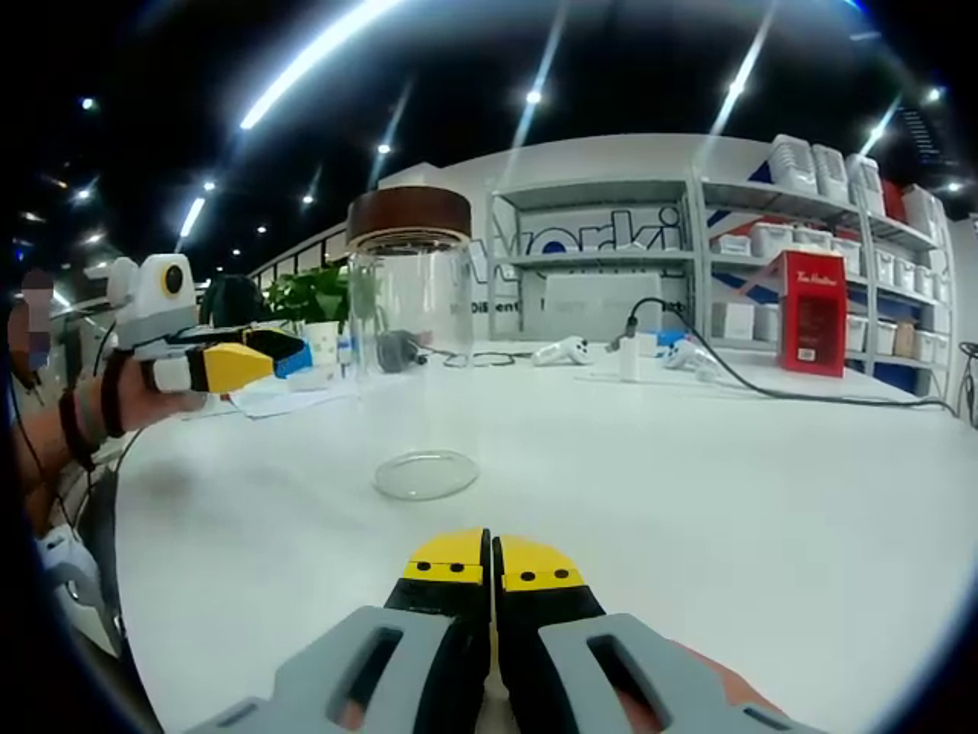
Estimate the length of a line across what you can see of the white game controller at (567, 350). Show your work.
Physical span ~ 10.4 cm
Endpoints: (535, 352), (587, 350)
Span in the image = sqrt((587 - 535)**2 + (352 - 350)**2) = 52 px
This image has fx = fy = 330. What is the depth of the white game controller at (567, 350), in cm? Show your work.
Distance = focal length * physical span / span in the image = 330 * 10.4 / 52 = 66.0 cm
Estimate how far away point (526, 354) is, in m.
0.815
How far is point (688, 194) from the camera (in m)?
1.605
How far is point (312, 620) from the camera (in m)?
0.082
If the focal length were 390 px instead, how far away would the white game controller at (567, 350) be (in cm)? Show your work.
Distance = focal length * physical span / span in the image = 390 * 10.4 / 52 = 78.0 cm
